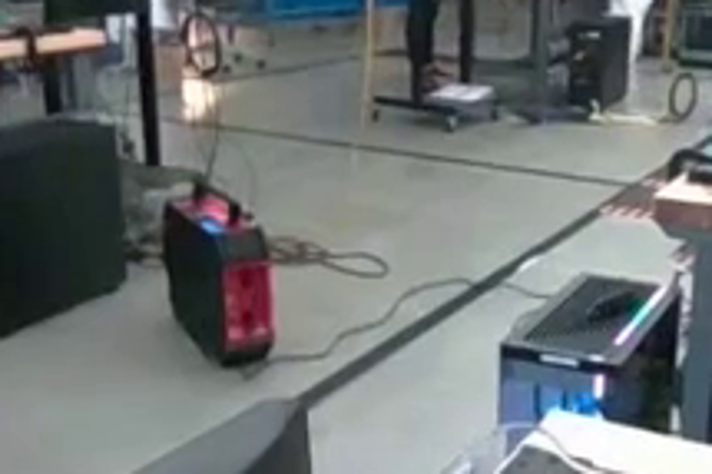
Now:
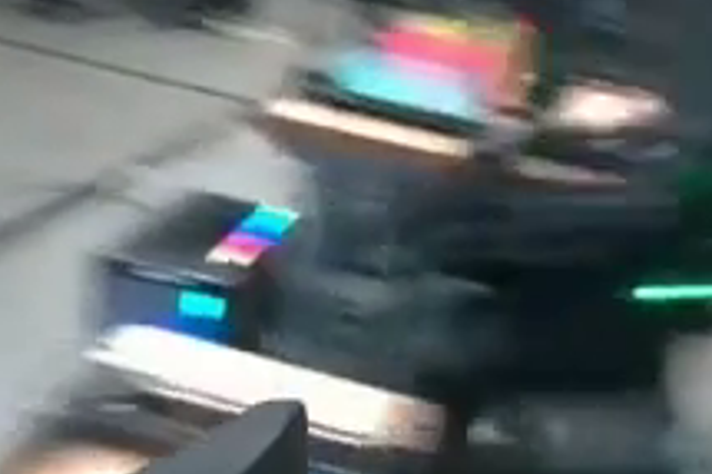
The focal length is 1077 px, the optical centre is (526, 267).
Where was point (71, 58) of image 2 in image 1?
[463, 162]
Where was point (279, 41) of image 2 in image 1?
[643, 122]
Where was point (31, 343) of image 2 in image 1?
[445, 426]
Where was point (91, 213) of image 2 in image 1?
[488, 303]
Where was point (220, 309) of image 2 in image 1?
[600, 387]
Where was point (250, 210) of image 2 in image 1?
[632, 289]
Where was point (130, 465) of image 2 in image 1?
out of view
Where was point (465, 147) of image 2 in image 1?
out of view
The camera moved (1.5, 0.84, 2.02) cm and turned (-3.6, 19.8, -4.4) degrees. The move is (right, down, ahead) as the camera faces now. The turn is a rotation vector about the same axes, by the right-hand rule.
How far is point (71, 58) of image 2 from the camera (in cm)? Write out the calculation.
In image 1: (463, 162)
Lens distortion: small
Without the rotation = (463, 162) rotated by (3.6, -19.8, 4.4) degrees = (76, 60)
Parallax in x = 76 - 71 = 5 px, too small to triangulate
Estimated depth ≈ 504.3 cm
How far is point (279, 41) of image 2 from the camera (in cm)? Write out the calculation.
In image 1: (643, 122)
Lens distortion: small
Without the rotation = (643, 122) rotated by (3.6, -19.8, 4.4) degrees = (279, 43)
Parallax in y = 43 - 41 = 2 px, too small to triangulate
Estimated depth ≈ 576.6 cm
